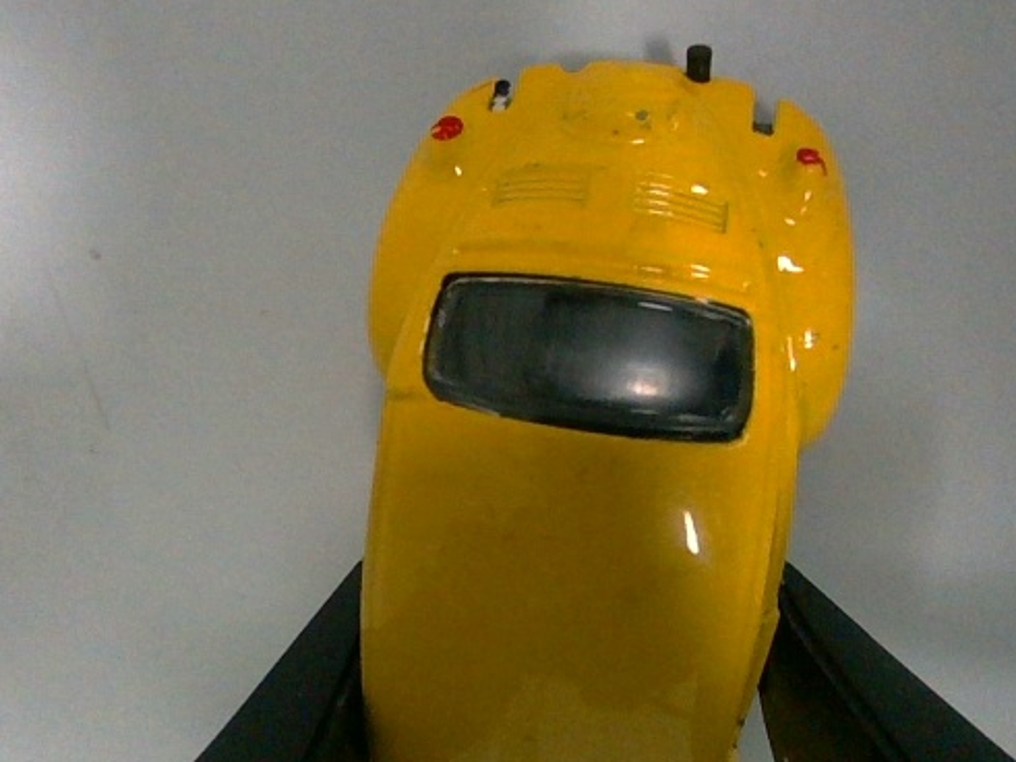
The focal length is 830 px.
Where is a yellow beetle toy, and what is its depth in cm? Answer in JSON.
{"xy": [584, 502], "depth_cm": 6.9}
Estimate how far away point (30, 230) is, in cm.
11.9
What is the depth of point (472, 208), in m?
0.075
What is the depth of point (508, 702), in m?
0.073
